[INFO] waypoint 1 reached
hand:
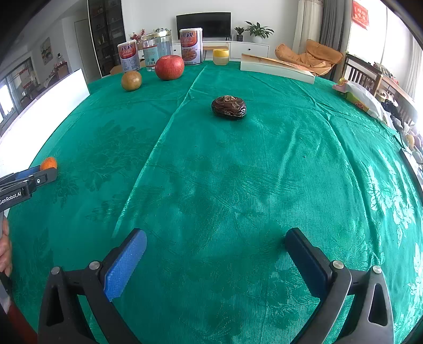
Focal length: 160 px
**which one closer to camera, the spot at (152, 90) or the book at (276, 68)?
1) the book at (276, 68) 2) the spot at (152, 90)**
2

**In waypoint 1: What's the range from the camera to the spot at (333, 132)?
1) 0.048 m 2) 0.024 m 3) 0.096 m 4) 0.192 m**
4

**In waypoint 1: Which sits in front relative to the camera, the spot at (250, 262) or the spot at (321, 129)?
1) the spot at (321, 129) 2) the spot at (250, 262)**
2

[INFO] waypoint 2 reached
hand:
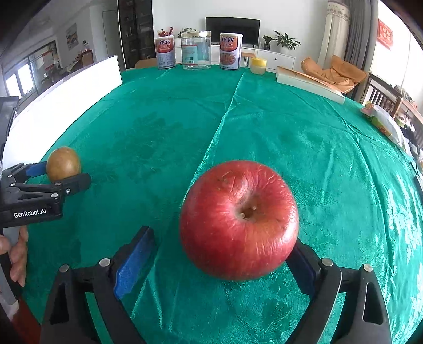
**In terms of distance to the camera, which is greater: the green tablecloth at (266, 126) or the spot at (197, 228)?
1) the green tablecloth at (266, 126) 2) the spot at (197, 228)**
1

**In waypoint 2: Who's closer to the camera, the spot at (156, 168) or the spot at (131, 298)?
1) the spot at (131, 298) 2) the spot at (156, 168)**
1

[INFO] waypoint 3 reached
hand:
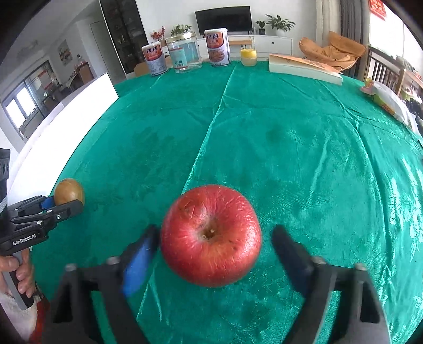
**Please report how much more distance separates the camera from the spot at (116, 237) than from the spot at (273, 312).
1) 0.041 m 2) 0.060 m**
2

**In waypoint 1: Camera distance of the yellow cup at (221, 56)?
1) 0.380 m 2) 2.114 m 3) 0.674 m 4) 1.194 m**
1

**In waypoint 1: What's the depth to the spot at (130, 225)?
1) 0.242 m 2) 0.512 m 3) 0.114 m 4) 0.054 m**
3

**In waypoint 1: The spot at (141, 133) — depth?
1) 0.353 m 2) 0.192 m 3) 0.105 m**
2

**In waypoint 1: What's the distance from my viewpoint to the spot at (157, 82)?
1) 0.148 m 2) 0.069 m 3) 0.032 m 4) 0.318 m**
4

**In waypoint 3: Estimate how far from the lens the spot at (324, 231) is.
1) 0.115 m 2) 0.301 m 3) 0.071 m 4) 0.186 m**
1

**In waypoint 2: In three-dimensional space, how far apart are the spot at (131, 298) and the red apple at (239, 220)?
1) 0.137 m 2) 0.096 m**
2

